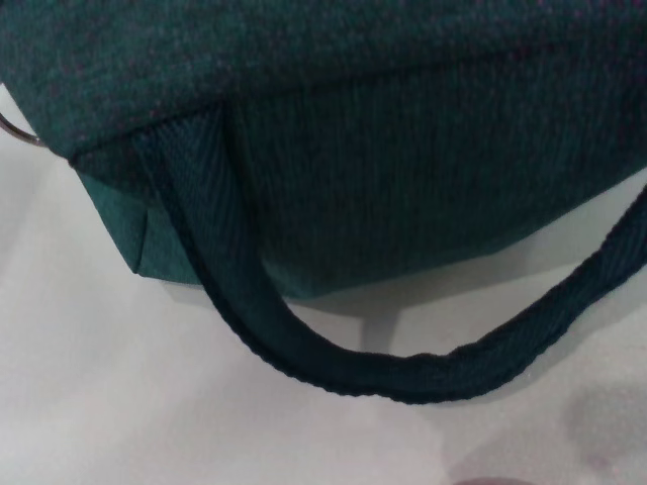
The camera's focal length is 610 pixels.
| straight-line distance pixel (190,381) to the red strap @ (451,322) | Not found |
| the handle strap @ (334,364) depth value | 186 millimeters |
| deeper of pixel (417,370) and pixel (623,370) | Pixel (623,370) |
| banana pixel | Not found |
